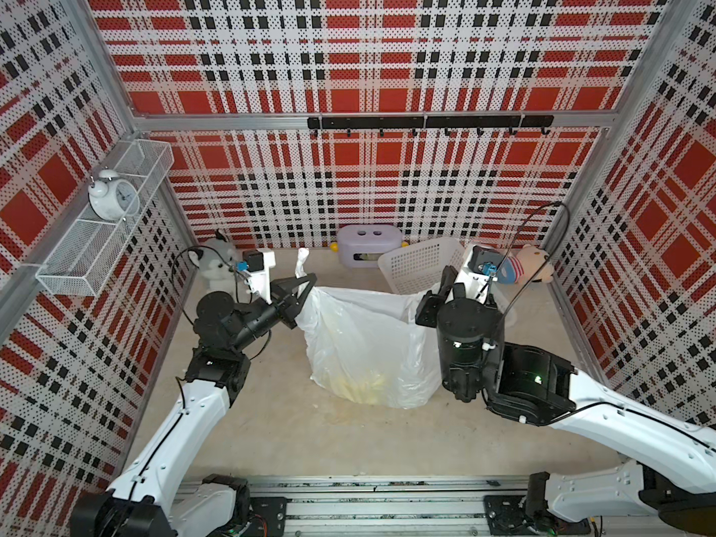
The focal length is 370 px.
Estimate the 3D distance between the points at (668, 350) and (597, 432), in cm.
56.3
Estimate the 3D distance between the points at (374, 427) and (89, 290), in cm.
64.1
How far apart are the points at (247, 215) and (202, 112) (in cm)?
33.7
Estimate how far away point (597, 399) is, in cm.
41.2
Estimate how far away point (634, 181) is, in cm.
89.1
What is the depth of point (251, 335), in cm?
63.0
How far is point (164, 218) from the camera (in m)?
1.099
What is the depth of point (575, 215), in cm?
112.2
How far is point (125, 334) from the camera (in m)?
0.900
